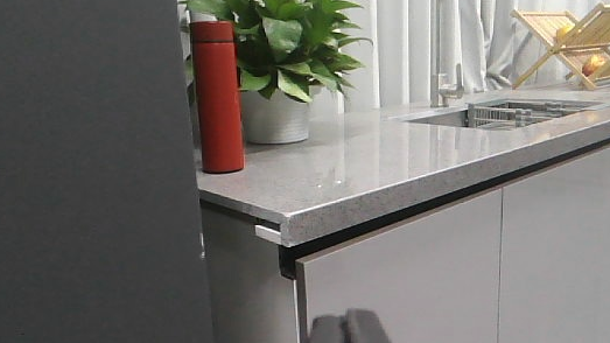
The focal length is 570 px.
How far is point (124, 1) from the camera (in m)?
0.489
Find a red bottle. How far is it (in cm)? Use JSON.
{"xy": [216, 95], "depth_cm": 91.0}
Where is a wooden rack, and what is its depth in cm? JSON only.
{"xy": [581, 36], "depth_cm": 217.7}
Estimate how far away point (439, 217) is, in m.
0.929
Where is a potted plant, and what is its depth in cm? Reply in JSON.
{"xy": [278, 55], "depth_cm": 106.4}
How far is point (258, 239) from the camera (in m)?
0.763
